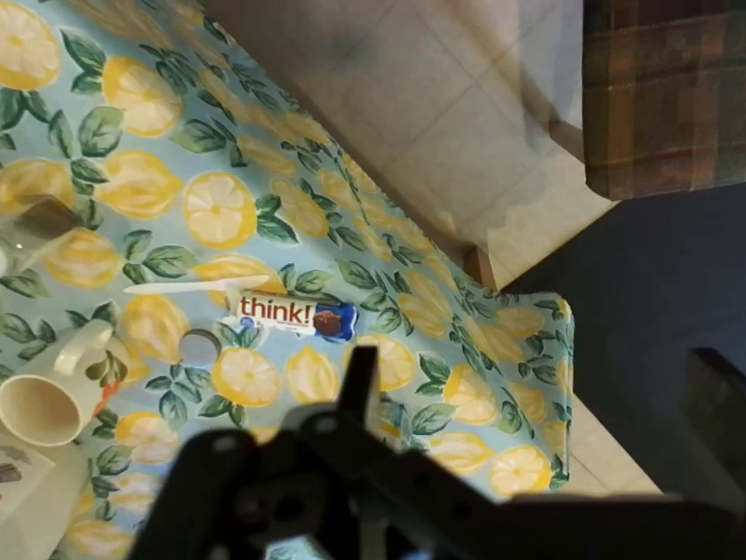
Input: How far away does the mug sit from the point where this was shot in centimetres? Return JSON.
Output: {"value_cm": 55}
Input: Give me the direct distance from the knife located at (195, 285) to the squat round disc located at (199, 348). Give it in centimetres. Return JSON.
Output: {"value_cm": 8}
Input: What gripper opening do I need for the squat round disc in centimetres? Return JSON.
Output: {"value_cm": 4}
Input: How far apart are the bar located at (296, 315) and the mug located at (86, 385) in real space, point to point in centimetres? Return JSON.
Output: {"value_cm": 21}
